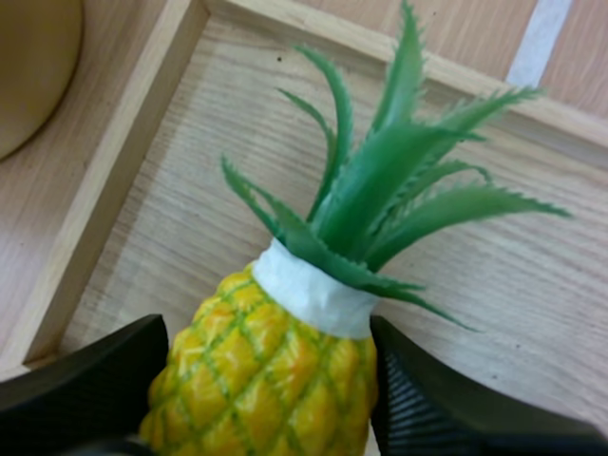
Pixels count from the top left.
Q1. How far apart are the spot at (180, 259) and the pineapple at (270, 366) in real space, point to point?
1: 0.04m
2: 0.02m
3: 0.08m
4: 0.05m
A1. 3

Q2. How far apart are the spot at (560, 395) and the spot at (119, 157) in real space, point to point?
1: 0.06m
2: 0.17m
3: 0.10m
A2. 2

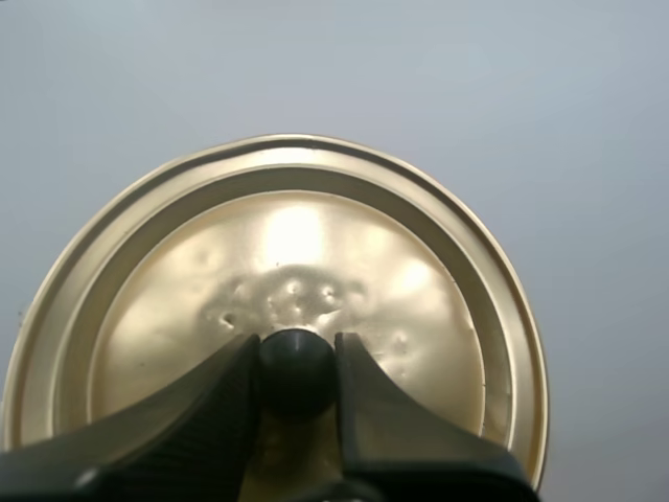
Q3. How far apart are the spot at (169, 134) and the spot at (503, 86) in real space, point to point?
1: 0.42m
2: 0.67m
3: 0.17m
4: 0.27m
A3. 4

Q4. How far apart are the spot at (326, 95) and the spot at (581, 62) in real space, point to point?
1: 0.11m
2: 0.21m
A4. 2

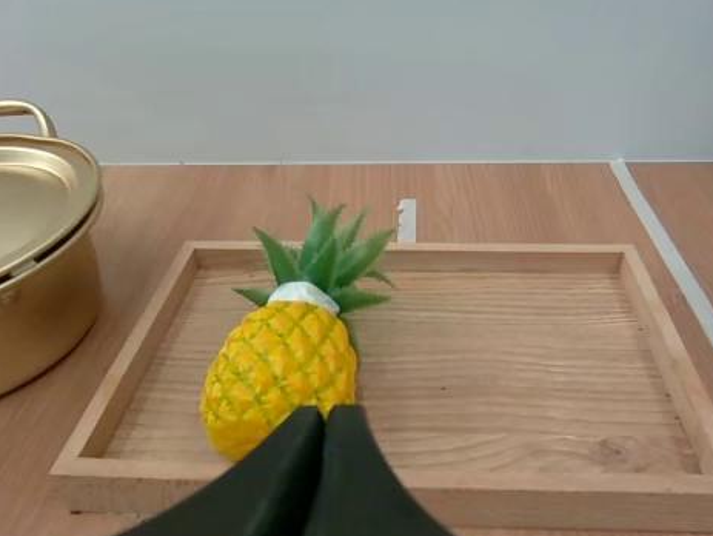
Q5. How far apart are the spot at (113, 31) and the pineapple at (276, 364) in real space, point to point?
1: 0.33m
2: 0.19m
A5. 1

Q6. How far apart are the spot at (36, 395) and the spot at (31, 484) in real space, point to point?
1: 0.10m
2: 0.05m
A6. 2

